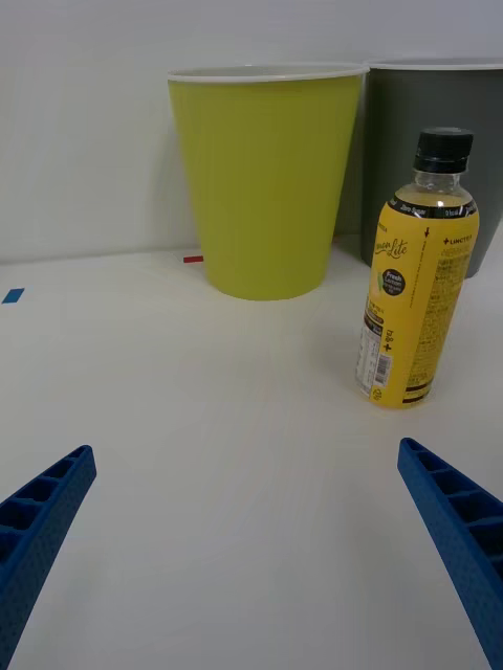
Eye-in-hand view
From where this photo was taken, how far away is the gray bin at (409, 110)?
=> 16.0 in
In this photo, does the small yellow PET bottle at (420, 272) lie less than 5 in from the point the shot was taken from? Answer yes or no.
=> No
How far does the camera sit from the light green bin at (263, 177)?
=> 15.4 in
